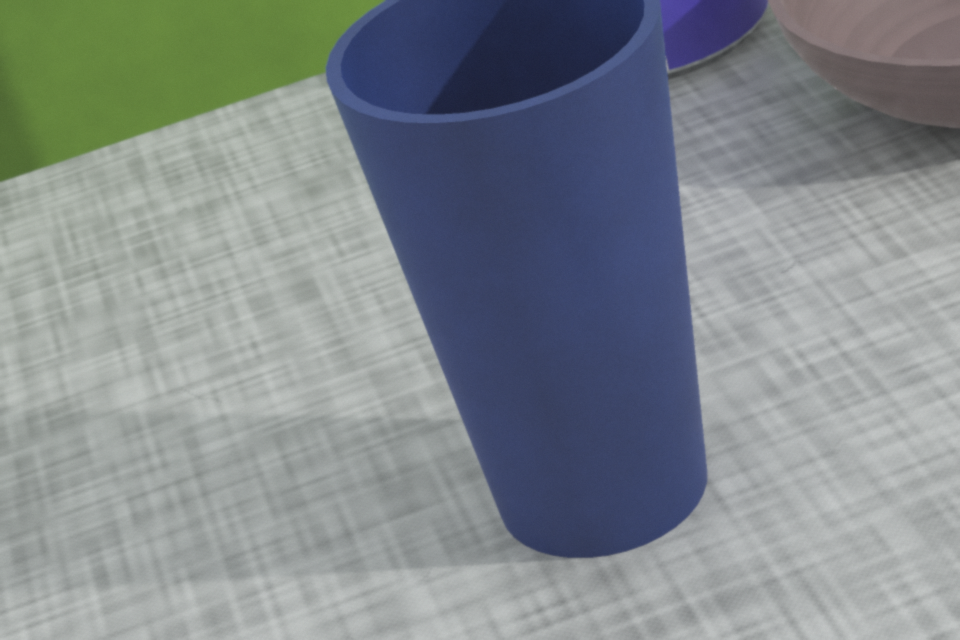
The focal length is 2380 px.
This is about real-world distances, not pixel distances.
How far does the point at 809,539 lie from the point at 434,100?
119mm

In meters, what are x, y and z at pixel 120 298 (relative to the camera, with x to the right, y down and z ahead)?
(-0.096, -0.006, 0.632)

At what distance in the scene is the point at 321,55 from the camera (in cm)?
93.7

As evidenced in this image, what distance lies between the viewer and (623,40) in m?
0.476

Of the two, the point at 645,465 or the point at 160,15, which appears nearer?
the point at 645,465

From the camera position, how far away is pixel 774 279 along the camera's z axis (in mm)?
571

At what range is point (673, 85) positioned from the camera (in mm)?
662

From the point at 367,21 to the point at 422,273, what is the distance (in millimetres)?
53

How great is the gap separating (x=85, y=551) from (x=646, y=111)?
7.04 inches

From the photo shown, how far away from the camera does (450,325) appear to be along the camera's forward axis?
470 millimetres

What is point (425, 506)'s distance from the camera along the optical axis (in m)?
0.527

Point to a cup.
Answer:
(541, 249)

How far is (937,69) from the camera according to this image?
567mm

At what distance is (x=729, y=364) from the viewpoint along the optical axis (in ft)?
1.792

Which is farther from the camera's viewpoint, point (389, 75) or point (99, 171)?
point (99, 171)

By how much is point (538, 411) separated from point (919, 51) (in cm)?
21.5

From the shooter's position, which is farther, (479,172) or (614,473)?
(614,473)

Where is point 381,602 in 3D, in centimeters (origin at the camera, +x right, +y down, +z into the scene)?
(-2.1, 6.0, 50.3)
